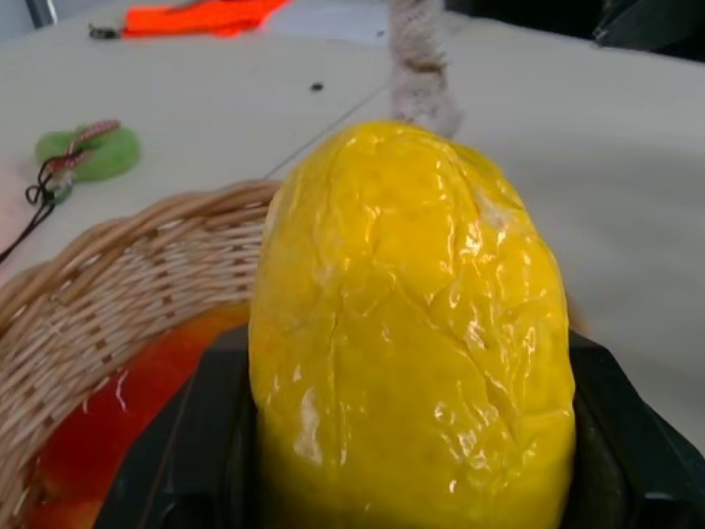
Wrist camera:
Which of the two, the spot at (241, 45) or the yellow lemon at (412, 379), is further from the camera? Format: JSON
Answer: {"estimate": "spot at (241, 45)"}
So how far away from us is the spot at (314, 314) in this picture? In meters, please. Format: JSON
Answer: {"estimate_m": 0.065}
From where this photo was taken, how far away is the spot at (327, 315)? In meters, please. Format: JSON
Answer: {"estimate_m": 0.064}
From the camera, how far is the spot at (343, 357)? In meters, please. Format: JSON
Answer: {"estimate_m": 0.063}
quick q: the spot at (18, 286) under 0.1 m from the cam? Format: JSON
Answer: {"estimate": false}
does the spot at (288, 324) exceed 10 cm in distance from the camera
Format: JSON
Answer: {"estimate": false}
